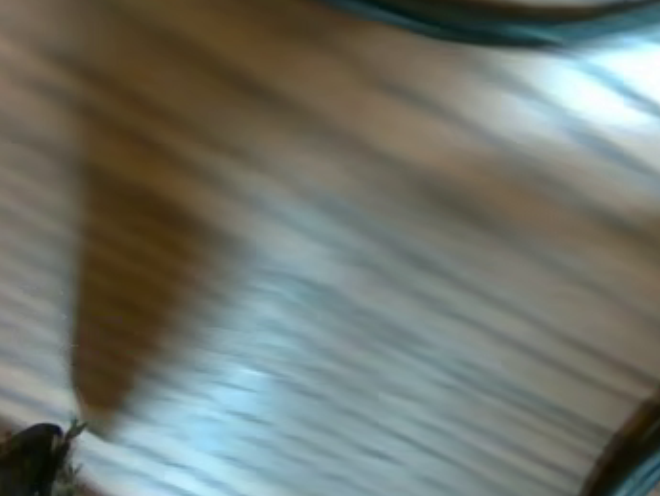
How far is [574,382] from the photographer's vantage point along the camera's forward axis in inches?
3.51

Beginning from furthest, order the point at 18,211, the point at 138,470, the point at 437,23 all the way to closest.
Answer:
the point at 138,470 > the point at 18,211 > the point at 437,23

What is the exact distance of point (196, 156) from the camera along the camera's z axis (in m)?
0.080

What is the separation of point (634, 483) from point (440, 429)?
0.032 metres

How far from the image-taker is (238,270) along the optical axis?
0.291 ft

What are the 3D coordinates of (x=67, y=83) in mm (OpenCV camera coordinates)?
(-32, -20, 79)

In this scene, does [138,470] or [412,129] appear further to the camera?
[138,470]

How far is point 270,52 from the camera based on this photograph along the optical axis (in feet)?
0.238

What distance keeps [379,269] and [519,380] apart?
28 mm

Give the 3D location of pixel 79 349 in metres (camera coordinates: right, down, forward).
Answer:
(-0.038, 0.016, 0.099)

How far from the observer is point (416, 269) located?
0.277ft

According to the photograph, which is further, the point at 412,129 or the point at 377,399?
the point at 377,399

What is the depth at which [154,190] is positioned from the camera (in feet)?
0.275

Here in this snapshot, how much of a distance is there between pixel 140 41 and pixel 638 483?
9.6 cm

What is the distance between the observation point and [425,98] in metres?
0.073

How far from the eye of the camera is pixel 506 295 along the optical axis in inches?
3.31

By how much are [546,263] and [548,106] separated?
21 millimetres

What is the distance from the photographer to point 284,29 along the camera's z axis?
71 mm

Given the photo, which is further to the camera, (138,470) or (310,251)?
(138,470)

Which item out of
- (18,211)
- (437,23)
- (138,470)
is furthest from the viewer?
(138,470)

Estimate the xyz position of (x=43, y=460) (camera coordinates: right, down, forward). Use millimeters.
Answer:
(-41, 31, 93)

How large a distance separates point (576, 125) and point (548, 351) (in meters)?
0.034

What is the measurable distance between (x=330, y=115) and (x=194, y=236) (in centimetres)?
2.6
